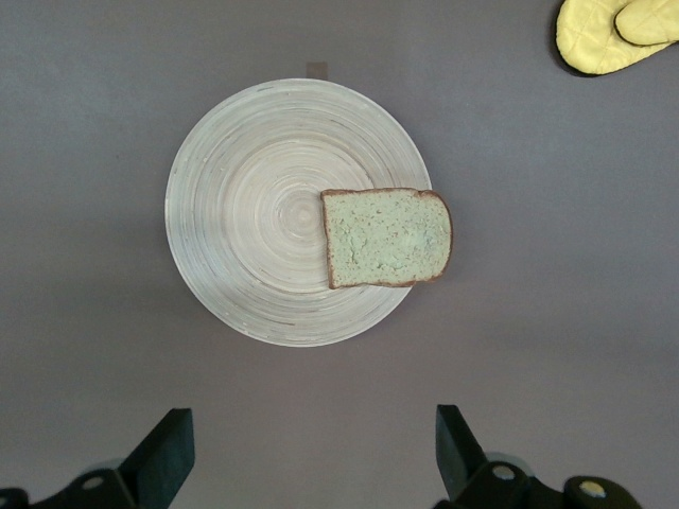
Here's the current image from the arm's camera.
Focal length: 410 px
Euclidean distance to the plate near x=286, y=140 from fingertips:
36.3 cm.
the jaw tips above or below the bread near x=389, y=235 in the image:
Below.
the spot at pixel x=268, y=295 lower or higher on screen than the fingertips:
Higher.
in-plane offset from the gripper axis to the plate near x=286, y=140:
5.3 cm to the left / 16.9 cm up.
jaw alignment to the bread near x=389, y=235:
6.2 cm to the right / 6.2 cm up.
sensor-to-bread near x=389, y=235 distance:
45.6 cm.
